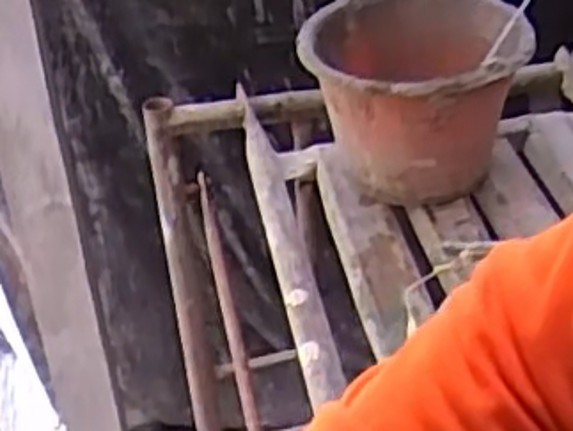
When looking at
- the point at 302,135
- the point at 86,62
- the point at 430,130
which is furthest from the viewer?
the point at 86,62

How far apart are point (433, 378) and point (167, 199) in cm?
120.7

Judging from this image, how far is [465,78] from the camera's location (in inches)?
44.97

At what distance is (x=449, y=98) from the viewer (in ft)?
3.81

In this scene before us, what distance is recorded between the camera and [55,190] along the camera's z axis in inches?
95.44

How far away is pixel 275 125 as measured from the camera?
156.0cm

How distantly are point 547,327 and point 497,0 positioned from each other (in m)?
1.04

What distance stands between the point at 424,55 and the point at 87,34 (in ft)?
5.62

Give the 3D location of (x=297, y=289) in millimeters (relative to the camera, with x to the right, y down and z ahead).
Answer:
(12, 82, 1156)

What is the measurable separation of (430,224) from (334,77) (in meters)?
0.23

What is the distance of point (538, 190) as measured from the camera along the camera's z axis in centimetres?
127.1

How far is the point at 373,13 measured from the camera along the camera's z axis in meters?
1.32

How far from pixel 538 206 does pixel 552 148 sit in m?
0.17

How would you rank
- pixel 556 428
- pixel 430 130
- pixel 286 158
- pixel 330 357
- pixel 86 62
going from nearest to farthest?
pixel 556 428 < pixel 330 357 < pixel 430 130 < pixel 286 158 < pixel 86 62

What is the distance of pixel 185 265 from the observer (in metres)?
1.66

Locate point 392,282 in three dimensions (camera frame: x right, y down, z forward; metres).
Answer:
(0.121, 0.076, 1.175)

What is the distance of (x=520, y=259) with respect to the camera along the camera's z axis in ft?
1.33

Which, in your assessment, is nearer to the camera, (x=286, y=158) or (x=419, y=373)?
(x=419, y=373)

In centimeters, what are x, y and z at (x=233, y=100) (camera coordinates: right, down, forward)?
(-7.7, -16.9, 154.0)

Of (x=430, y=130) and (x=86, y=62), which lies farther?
(x=86, y=62)

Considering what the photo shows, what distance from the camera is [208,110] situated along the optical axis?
1540 mm

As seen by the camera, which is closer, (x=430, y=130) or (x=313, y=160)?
(x=430, y=130)

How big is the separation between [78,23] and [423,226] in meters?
1.85
